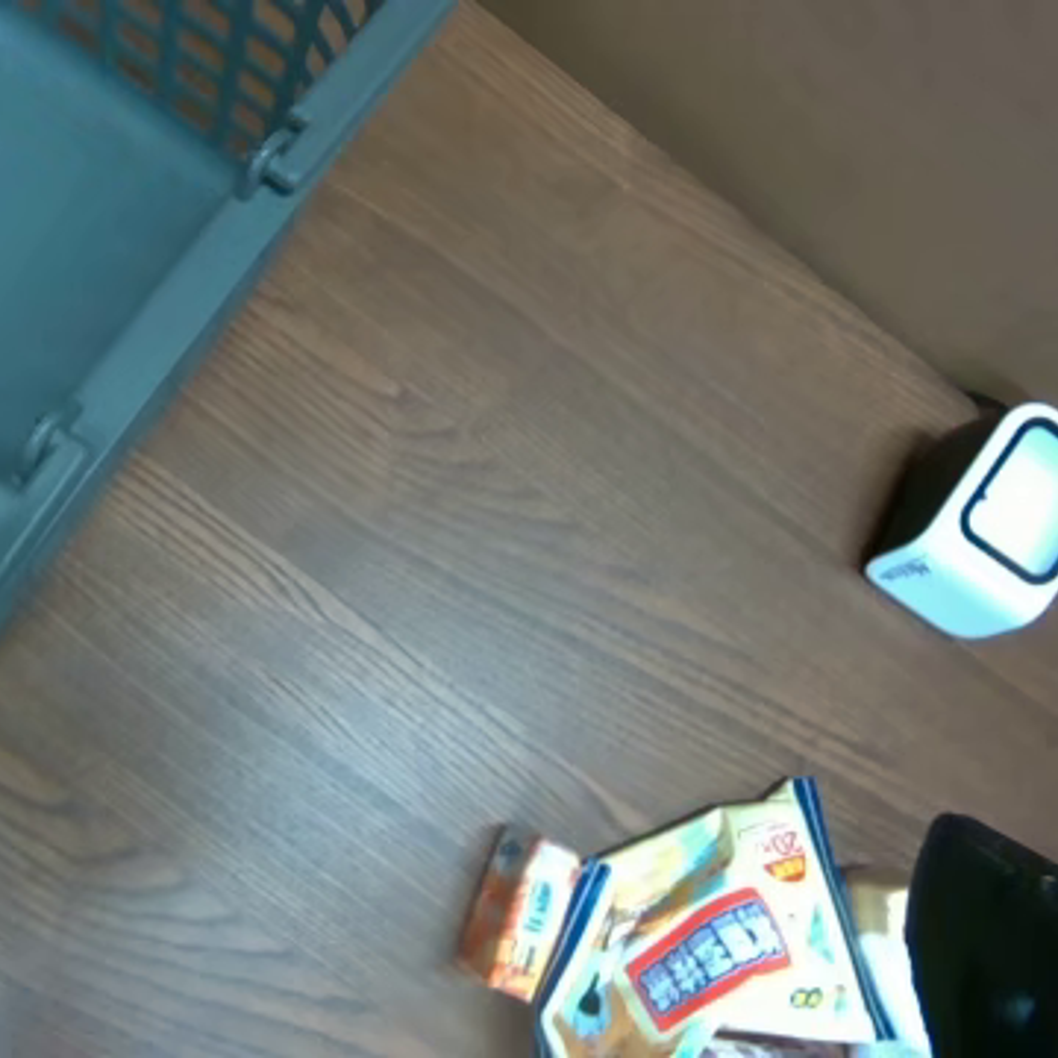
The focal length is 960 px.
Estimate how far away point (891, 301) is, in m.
0.637
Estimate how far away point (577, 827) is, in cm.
53.2
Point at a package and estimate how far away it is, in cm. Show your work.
Pixel: (521, 906)
Edges: (492, 986), (544, 842)
Span in the image = √((544 − 492)² + (986 − 842)²) = 153 px
True span ≈ 7.3 cm
Distance from the camera = focal length × true span ÷ span in the image = 960 × 7.3 ÷ 153 = 45.8 cm
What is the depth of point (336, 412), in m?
0.545
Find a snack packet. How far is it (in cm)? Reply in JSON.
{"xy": [703, 950], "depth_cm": 48.6}
